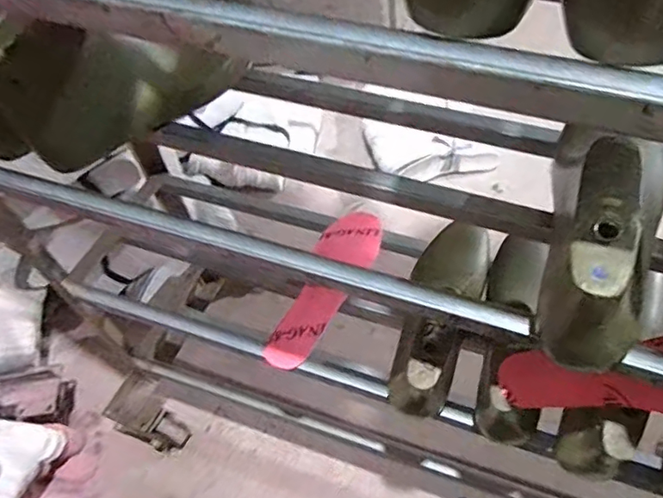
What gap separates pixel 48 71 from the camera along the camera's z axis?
1.676 feet

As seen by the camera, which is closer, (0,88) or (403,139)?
(0,88)

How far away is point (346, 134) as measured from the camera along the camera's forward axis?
1472 mm

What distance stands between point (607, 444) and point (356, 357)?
0.683m

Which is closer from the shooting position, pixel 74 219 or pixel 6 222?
pixel 6 222

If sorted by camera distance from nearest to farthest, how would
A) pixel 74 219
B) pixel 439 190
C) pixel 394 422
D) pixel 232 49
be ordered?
pixel 439 190
pixel 232 49
pixel 394 422
pixel 74 219

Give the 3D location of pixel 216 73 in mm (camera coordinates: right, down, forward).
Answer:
(-111, -173, 580)

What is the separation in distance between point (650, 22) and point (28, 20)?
19.30 inches

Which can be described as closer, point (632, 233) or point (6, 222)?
point (632, 233)

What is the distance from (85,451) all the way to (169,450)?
0.488 feet

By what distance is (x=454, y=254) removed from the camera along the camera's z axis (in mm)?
636

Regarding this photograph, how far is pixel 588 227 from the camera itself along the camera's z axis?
29.7 cm

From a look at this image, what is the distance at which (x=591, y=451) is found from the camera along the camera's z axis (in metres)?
0.448

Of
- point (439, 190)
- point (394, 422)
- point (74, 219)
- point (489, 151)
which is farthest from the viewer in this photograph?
point (489, 151)

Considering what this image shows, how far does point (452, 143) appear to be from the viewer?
1.293 metres

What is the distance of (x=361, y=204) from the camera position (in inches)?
52.62

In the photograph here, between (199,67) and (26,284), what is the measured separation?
711 millimetres

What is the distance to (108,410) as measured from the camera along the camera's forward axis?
93.4 cm

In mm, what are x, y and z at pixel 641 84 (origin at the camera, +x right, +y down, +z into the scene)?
(130, -69, 221)

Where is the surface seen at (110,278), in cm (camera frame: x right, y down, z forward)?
(-42.7, 6.4, 111.9)

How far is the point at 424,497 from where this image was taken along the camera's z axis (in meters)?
0.861

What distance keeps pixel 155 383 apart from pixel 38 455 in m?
0.209

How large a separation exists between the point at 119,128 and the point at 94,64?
0.196ft
